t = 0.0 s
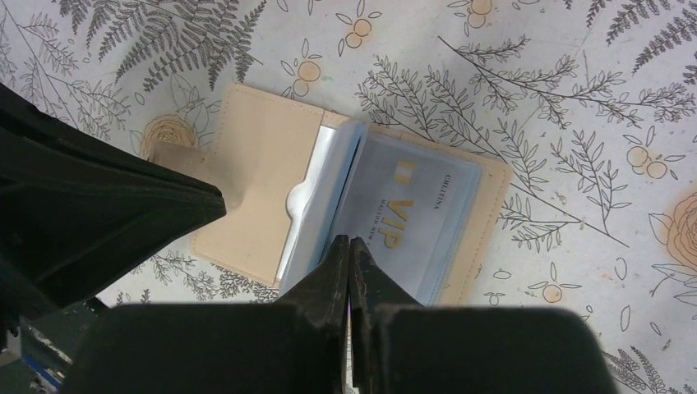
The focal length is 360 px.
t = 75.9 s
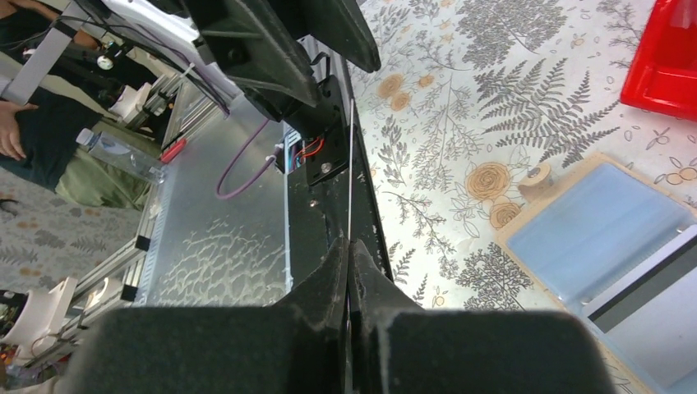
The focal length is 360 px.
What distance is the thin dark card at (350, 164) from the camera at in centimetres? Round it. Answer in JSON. {"result_cm": 44}
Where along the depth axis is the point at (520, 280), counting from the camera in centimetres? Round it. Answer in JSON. {"result_cm": 27}
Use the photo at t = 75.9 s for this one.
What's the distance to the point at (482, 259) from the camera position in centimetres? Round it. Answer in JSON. {"result_cm": 29}
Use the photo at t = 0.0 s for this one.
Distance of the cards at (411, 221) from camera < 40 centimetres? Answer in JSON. {"result": true}
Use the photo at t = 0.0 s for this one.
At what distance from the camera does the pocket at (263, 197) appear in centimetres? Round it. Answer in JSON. {"result_cm": 20}
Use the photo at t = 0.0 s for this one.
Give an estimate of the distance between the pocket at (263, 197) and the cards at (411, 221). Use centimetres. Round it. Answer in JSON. {"result_cm": 9}
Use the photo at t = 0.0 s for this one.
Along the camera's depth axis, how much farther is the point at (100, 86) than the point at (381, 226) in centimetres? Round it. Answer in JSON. {"result_cm": 4}
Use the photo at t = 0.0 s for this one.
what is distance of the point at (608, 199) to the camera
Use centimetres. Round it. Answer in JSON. {"result_cm": 17}
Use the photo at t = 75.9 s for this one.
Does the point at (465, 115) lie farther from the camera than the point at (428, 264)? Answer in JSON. {"result": true}
